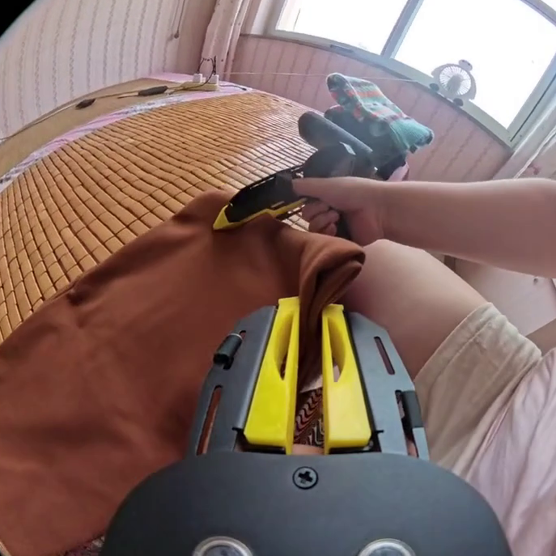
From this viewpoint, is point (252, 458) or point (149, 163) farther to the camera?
point (149, 163)

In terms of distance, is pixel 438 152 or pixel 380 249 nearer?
pixel 380 249

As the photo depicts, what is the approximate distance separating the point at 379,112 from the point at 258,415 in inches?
29.01

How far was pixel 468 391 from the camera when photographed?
0.452 ft

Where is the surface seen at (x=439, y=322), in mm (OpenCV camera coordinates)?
(170, 45, 199)

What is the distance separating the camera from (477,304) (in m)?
0.192

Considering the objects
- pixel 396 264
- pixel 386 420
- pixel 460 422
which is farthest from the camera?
pixel 396 264

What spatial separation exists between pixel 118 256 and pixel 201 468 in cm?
27.5

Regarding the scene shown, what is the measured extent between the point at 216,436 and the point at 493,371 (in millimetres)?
229

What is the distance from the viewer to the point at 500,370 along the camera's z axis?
129 mm

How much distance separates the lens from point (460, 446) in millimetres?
113

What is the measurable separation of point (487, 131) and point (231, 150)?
4.813 feet

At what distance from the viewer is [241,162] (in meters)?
0.479

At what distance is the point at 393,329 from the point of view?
0.776 feet

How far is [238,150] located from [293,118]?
0.441m

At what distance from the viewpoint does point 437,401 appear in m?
0.152

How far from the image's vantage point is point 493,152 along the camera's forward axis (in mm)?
850

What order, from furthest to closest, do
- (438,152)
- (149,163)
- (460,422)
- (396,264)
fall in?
(438,152) > (149,163) > (396,264) > (460,422)

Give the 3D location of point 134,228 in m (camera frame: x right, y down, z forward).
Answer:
(-0.223, -0.079, 0.316)

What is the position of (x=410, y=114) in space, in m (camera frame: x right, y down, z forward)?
(0.765, -1.041, 1.045)

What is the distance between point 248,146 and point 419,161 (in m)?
1.255

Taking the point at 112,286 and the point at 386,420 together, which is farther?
the point at 112,286

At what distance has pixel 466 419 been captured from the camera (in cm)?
12.5
